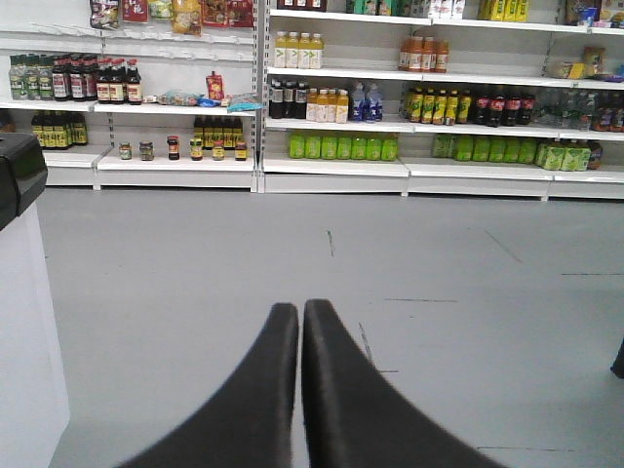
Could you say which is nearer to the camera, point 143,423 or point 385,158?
point 143,423

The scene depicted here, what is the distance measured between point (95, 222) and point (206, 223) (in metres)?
0.527

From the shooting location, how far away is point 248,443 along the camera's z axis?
7.7cm

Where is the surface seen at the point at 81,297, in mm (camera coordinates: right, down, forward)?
(-796, 303, 1753)

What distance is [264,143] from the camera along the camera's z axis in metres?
3.170

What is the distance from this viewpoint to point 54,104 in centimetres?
268.1

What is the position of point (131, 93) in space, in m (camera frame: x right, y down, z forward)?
(-0.953, -0.674, 2.704)

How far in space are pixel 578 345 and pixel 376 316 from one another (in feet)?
2.242

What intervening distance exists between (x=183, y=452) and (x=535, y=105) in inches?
138.04

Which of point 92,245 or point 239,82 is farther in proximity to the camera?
point 239,82

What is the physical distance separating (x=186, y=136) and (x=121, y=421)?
2.131 metres

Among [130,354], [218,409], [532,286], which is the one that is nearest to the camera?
[218,409]

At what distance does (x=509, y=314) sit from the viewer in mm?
1823

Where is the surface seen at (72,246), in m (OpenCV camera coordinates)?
(-1.001, 0.141, 2.119)

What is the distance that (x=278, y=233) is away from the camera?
235.6 centimetres

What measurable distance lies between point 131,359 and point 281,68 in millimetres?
1789

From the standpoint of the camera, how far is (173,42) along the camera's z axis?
9.419ft

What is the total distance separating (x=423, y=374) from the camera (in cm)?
148.0

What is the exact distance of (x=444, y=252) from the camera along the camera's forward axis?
89.51 inches

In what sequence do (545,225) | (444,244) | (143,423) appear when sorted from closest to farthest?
1. (143,423)
2. (444,244)
3. (545,225)

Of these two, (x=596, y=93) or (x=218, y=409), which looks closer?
(x=218, y=409)

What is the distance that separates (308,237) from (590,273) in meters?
1.268

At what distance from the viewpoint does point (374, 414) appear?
8.2 cm
